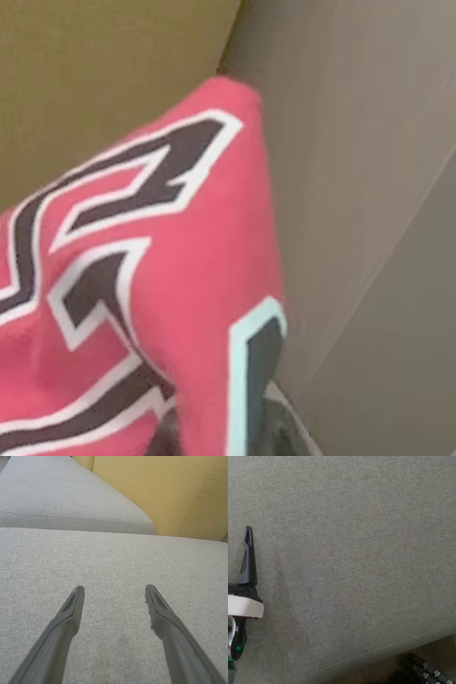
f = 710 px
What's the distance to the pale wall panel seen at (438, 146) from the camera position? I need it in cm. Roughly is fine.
38
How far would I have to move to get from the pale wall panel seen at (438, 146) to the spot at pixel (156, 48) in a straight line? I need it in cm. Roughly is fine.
17
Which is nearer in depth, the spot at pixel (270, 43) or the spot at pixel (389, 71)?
spot at pixel (389, 71)
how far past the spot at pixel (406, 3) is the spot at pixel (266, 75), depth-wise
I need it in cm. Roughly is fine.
10
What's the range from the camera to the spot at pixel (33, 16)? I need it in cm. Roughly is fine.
39
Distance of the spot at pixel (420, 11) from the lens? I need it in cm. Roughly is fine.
40
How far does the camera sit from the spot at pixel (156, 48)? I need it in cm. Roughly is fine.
44
